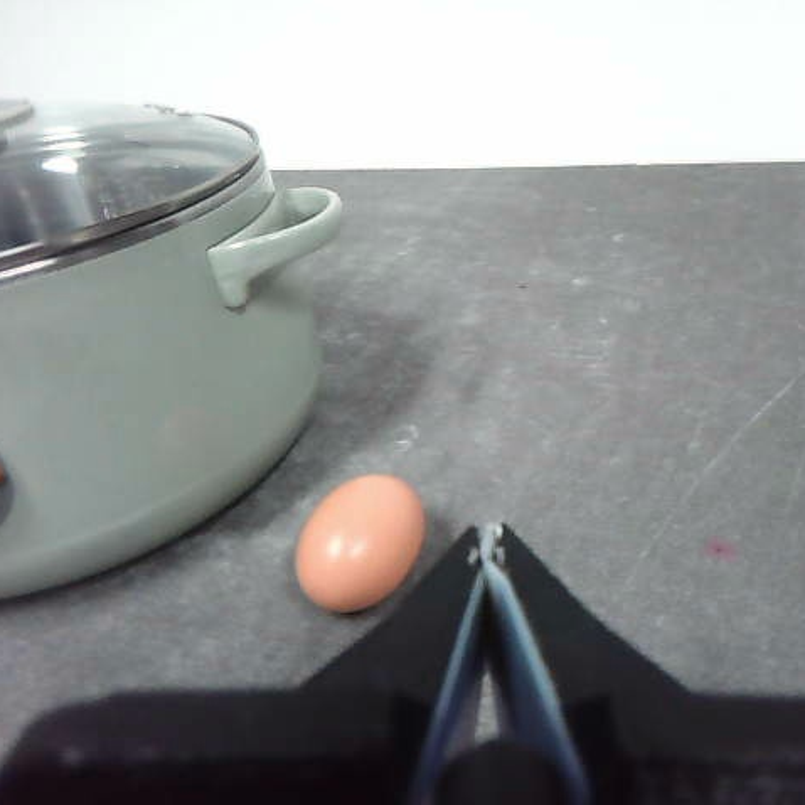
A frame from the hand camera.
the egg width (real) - 5.7 cm
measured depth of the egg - 27.6 cm
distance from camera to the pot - 26.7 cm
